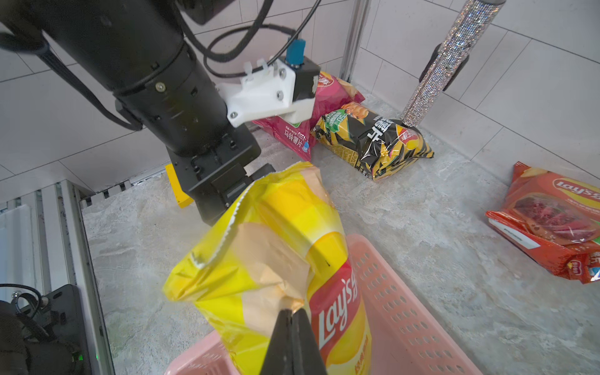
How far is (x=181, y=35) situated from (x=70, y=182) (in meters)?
0.456

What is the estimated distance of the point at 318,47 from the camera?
0.535m

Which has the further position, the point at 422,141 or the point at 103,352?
the point at 422,141

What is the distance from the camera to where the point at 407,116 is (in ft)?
1.287

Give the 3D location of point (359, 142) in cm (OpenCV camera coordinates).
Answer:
(12.4, -9.2, 38.3)

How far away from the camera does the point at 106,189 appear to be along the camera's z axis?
450mm

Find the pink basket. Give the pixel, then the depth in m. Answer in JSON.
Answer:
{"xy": [405, 324], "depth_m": 0.262}

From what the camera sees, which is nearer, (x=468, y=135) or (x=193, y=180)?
(x=193, y=180)

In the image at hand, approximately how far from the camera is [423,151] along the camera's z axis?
1.328 feet

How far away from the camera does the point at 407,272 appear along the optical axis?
33.5 cm

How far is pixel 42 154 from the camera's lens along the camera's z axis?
0.354 meters

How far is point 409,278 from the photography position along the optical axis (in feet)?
1.080

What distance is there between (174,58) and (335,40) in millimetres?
552

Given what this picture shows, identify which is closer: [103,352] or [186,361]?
[186,361]

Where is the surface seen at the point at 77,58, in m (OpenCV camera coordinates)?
(-0.115, -0.069, 0.113)

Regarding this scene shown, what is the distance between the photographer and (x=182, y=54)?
0.438 feet

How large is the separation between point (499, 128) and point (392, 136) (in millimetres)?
246

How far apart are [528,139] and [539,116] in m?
0.039
